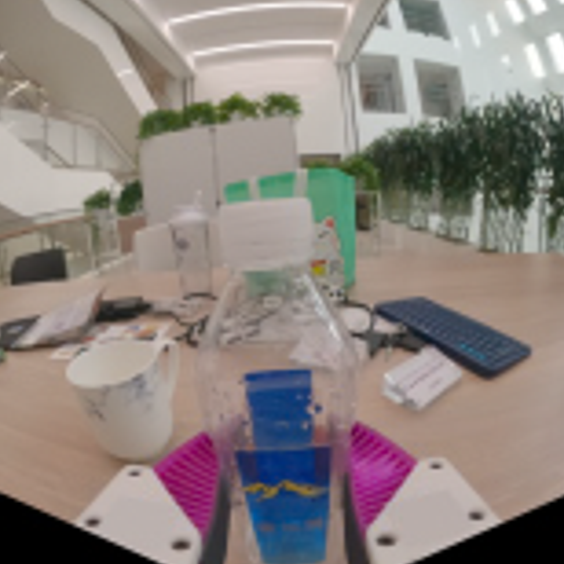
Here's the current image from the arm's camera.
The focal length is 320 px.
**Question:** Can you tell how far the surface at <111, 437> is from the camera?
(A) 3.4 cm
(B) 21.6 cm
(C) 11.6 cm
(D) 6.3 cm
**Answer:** (B)

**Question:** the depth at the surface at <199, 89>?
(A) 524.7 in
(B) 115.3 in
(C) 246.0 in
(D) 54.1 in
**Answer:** (C)

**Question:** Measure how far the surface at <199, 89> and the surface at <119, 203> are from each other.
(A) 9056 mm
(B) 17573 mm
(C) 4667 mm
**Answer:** (C)

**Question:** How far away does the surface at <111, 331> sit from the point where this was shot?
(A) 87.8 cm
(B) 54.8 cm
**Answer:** (B)

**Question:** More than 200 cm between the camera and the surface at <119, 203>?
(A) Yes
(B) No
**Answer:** (A)

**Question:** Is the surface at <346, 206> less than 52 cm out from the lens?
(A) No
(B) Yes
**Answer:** (A)

